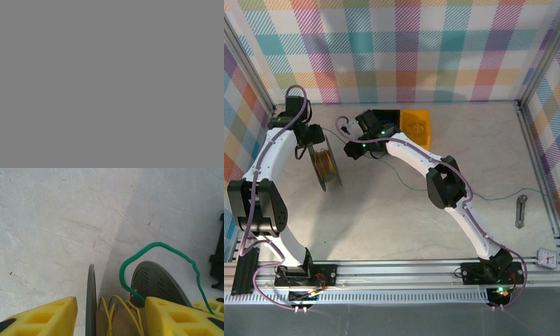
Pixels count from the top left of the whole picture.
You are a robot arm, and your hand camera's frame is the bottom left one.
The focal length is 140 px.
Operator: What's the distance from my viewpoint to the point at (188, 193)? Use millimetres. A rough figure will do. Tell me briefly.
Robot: Roughly 282 millimeters from the viewpoint.
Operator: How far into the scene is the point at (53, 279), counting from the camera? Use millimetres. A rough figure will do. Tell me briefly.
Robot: Somewhere near 243 millimeters.
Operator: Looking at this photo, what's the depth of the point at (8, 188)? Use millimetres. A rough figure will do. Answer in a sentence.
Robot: Its depth is about 247 millimeters.
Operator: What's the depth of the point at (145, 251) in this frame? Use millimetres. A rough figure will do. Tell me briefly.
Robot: Roughly 263 millimeters from the viewpoint.
